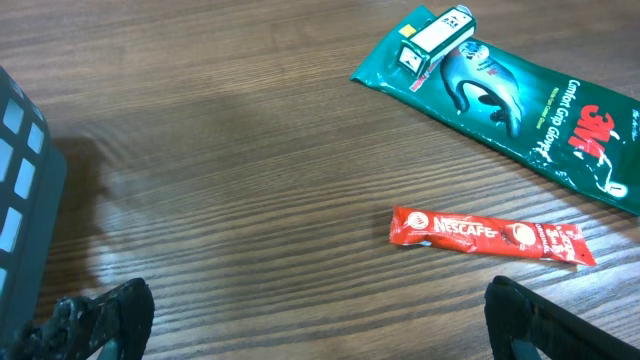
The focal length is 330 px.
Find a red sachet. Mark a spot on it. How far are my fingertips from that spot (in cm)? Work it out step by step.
Where the fingertips would meet: at (318, 295), depth ≈ 9.5 cm
Red sachet: at (490, 232), depth ≈ 24.8 cm
Forward = object depth - fingertip depth = 24.8 - 9.5 = 15.3 cm
Right of the fingertips ≈ 13.1 cm
Down from the fingertips ≈ 0.6 cm
Straight-line distance = sqrt(forward^2 + right^2 + down^2) = sqrt(15.3^2 + 13.1^2 + 0.6^2) = 20.2 cm
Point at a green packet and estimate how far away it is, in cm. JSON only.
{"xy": [520, 111], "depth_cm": 30.4}
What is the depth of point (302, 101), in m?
0.319
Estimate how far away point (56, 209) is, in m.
0.251
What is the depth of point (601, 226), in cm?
26.1
